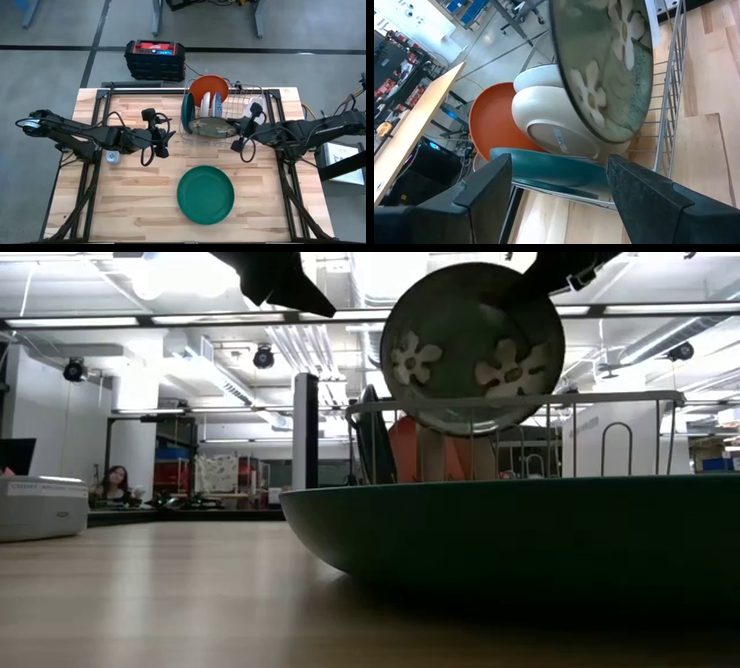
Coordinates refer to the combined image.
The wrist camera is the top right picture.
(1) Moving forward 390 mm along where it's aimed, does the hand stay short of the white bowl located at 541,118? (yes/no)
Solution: No.
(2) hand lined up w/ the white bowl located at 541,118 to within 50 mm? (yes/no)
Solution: Yes.
